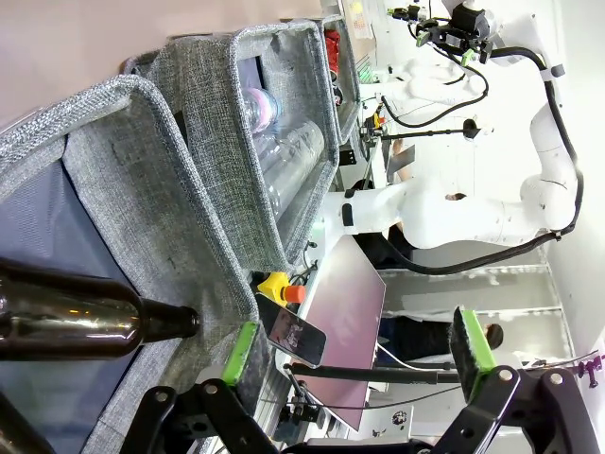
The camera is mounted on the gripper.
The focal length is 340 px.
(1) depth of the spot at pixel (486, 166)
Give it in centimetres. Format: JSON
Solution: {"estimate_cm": 314}
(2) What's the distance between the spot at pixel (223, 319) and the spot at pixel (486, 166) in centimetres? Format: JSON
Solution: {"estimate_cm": 354}
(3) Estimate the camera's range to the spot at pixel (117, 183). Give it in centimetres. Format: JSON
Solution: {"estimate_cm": 23}
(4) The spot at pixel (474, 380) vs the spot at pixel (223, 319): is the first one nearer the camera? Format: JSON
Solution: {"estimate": true}
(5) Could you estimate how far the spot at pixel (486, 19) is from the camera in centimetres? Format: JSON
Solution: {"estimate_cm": 52}
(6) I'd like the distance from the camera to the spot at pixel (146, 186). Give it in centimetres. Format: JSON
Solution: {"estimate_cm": 23}
